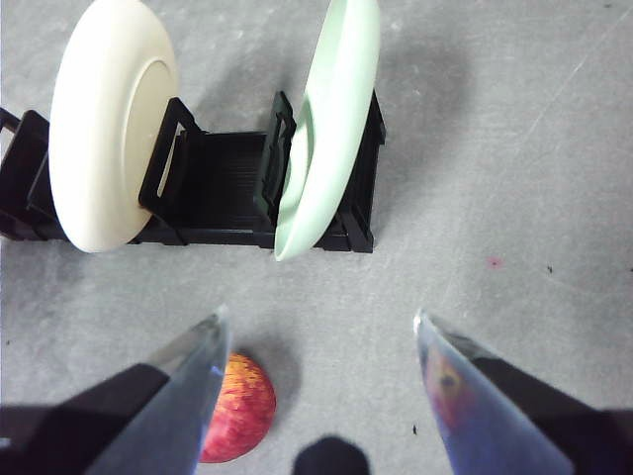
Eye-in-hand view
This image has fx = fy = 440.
The depth at the apple at pixel (x=236, y=408) is 283 millimetres.
A string stretched from the surface at (x=506, y=128) to the apple at pixel (x=236, y=408) would measure 300 millimetres.
Out of the surface at (x=506, y=128) and the rack at pixel (x=214, y=189), closest to the camera is the surface at (x=506, y=128).
The camera sees the surface at (x=168, y=351) at a depth of 100 millimetres.
Of the pair the surface at (x=274, y=127) and the surface at (x=62, y=258), the one farther out is the surface at (x=62, y=258).
The surface at (x=217, y=171) is at a depth of 439 millimetres.
